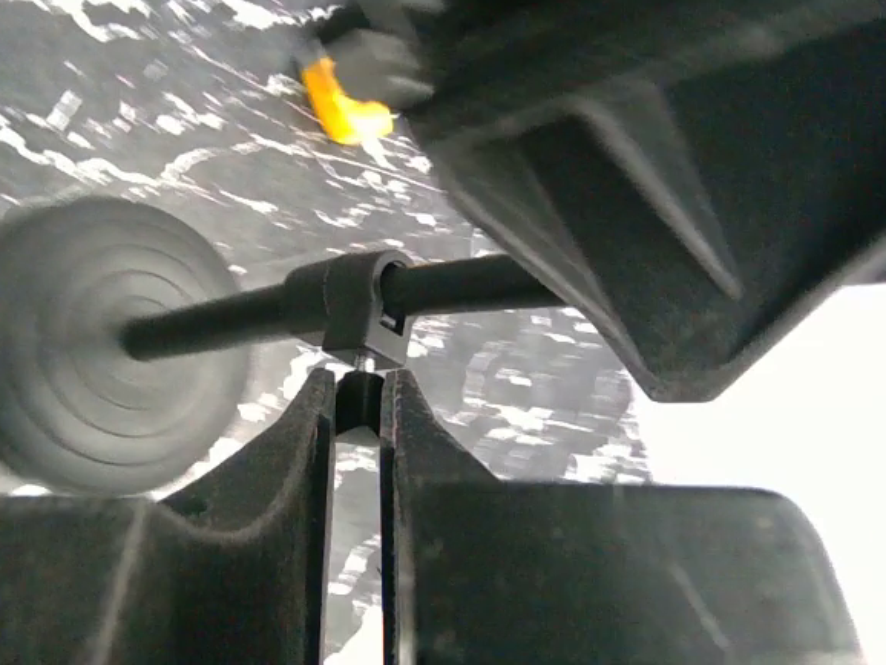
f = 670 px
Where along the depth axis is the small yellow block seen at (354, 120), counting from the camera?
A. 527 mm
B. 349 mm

B.

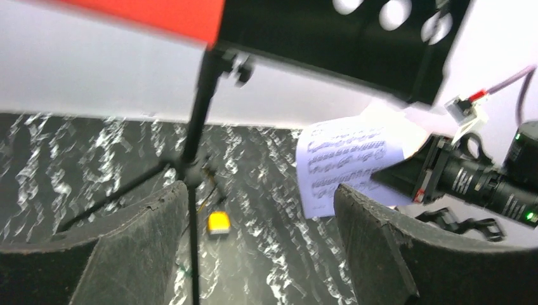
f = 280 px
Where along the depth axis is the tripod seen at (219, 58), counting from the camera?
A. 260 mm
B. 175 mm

A.

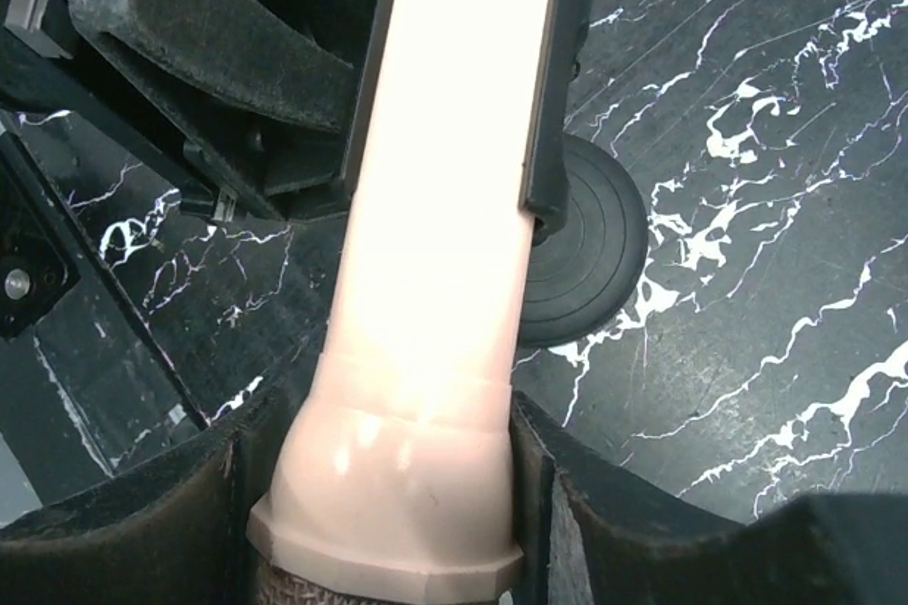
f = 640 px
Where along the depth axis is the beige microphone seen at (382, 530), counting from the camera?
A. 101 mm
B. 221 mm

A.

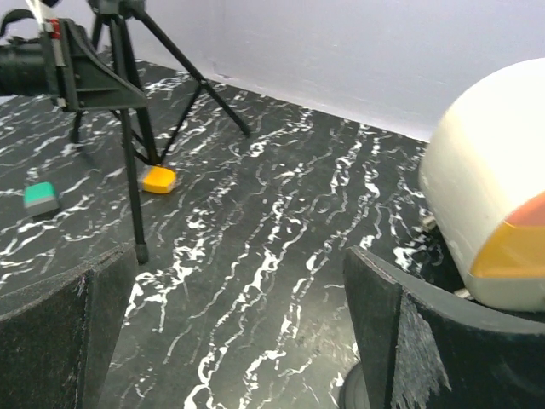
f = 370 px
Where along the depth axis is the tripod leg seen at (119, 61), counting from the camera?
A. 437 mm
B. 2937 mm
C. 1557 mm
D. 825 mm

A.

